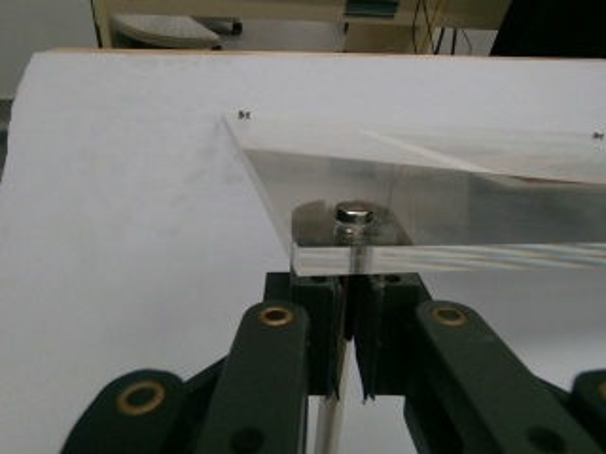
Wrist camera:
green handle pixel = Green handle not found
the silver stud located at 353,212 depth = 0.09m
